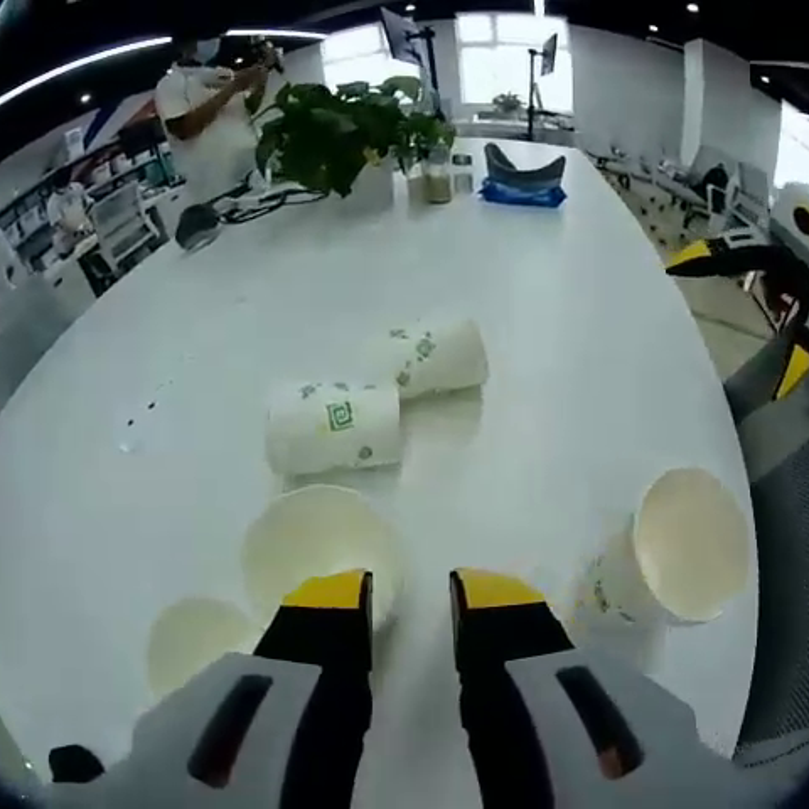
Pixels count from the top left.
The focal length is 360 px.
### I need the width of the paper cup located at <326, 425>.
I'd put it at 5.4 centimeters.

